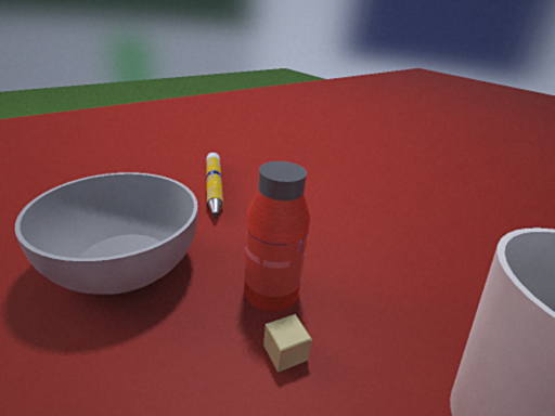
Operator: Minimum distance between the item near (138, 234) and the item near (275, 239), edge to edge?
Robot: 4.1 centimeters.
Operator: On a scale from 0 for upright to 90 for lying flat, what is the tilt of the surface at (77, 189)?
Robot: 3°.
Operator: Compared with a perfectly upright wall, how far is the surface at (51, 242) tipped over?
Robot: 31°.
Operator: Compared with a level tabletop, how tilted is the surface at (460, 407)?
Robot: 83°.
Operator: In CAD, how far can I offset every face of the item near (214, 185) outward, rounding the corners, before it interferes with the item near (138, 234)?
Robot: 3.9 centimeters.
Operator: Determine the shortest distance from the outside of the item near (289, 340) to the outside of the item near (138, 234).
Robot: 7.9 centimeters.
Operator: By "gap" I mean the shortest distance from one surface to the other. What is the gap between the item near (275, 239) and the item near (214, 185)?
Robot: 8.1 centimeters.
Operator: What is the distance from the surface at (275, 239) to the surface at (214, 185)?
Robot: 17.4 centimeters.
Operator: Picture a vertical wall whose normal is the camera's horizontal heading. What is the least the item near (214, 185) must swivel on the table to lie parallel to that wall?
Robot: 80°.
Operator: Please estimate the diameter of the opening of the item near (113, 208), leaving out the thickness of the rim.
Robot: 11.5 centimeters.
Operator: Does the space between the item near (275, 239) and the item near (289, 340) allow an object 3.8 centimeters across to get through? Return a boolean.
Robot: False
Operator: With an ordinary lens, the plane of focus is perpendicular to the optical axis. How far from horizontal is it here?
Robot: 59°.
